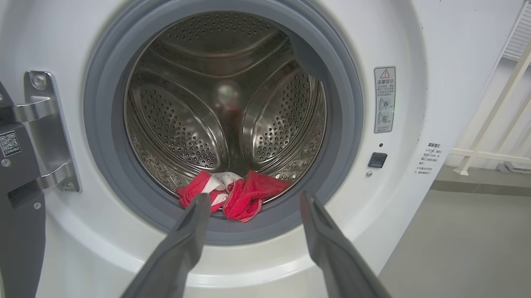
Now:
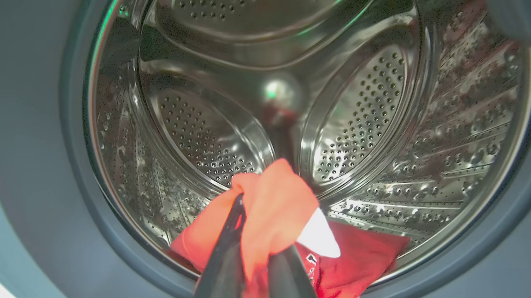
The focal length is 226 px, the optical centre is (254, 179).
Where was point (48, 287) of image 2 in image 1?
[124, 175]
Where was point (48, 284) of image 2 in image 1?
[124, 173]
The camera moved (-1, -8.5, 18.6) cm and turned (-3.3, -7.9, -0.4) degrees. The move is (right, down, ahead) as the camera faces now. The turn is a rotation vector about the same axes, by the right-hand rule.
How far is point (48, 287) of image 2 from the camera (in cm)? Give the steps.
Match in image 1: (124, 175)
Lens distortion: too large to triangulate
Estimated depth ≈ 12.3 cm
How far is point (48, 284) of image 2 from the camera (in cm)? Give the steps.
Match in image 1: (124, 173)
Lens distortion: too large to triangulate
Estimated depth ≈ 12.2 cm
